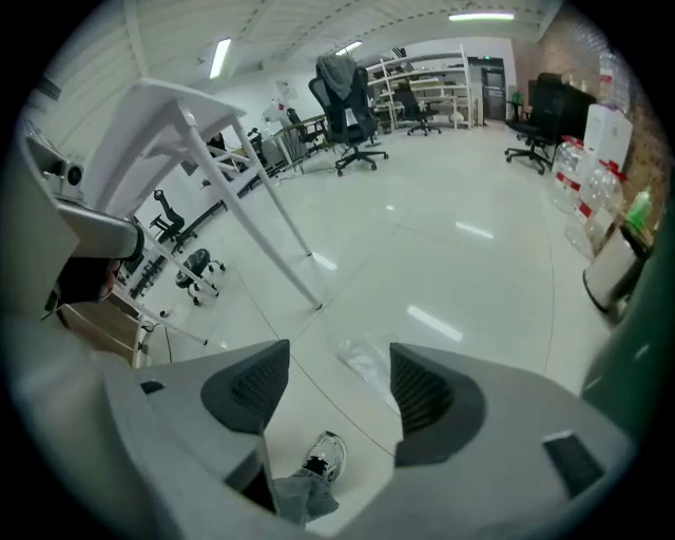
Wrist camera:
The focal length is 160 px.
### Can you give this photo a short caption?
A fisheye view past two gripper jaws shows a workspace with rolling chairs, a white table and large clear bottles.

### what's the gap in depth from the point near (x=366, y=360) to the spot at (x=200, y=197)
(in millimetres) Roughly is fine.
It's 2213 mm farther away.

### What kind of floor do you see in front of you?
It is a shiny, pale tiled floor that reflects the ceiling lights.

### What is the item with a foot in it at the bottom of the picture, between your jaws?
A sneaker

